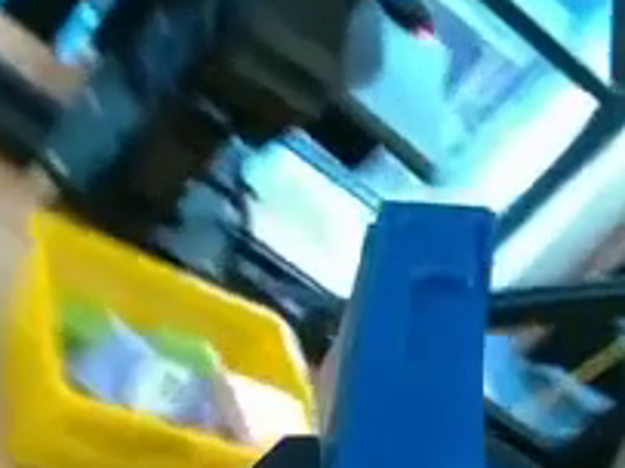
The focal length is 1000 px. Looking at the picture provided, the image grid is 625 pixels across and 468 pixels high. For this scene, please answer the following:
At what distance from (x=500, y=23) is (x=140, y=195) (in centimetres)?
299.0

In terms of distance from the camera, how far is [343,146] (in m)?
0.963

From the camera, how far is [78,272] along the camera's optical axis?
0.464m

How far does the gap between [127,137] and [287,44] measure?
4.29 inches

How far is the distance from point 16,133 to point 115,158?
5.9 cm

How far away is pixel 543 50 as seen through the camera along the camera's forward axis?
11.249ft

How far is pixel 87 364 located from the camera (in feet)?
1.337

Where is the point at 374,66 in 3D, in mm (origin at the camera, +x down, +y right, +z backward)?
(-173, 63, -1055)

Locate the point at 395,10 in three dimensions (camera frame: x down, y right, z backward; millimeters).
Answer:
(-294, 110, -1353)

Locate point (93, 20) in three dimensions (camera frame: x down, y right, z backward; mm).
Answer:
(-200, -206, -952)

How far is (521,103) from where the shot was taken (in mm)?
3494

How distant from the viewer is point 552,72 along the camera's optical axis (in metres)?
3.447

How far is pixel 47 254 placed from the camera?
0.454 metres

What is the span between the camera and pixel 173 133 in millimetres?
577

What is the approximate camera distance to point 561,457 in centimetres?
70.3
